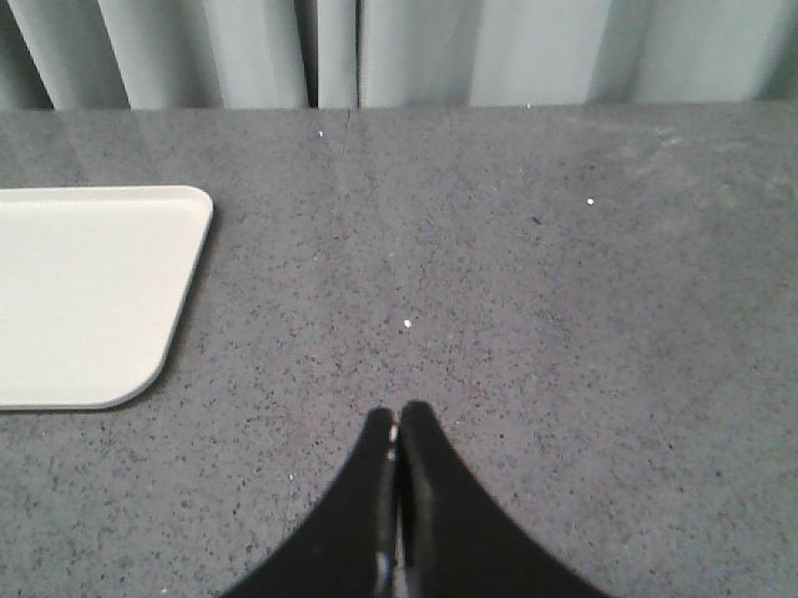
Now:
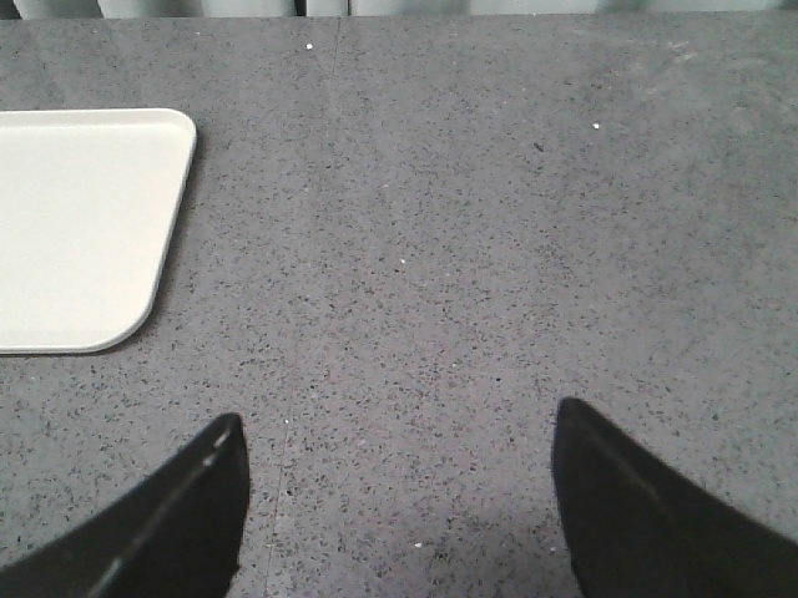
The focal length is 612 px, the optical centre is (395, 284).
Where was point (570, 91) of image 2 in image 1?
[564, 171]
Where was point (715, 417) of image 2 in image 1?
[718, 474]
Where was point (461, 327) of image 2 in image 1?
[465, 385]
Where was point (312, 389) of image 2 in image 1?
[317, 445]
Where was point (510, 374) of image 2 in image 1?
[513, 431]
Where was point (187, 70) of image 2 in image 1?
[207, 153]
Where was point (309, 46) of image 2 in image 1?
[321, 133]
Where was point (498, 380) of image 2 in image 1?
[501, 437]
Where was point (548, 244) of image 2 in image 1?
[547, 308]
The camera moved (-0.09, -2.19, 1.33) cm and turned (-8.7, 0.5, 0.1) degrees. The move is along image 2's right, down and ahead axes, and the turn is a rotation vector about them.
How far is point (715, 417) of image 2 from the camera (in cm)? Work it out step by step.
Same point in image 1: (718, 474)
Lens distortion: small
Corrected for the turn = (718, 474) rotated by (8.7, -0.5, -0.1) degrees = (701, 375)
Parallax in y = 375 − 417 = -42 px
Pixels from centre = 375 − 284 = 91 px
Depth = (focal length × move down − pixels from centre × move ahead) ÷ parallax = (612 × (-2.19) − 91 × 1.33) ÷ (-42) = (-1340.28 − 121.03) ÷ (-42) = -1461.31 ÷ (-42) = 34.8 cm
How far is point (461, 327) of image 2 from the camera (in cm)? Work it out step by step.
Same point in image 1: (465, 385)
Lens distortion: small
Corrected for the turn = (465, 385) rotated by (8.7, -0.5, -0.1) degrees = (459, 291)
Parallax in y = 291 − 327 = -36 px
Pixels from centre = 291 − 284 = 7 px
Depth = (focal length × move down − pixels from centre × move ahead) ÷ parallax = (612 × (-2.19) − 7 × 1.33) ÷ (-36) = (-1340.28 − 9.31) ÷ (-36) = -1349.59 ÷ (-36) = 37.5 cm
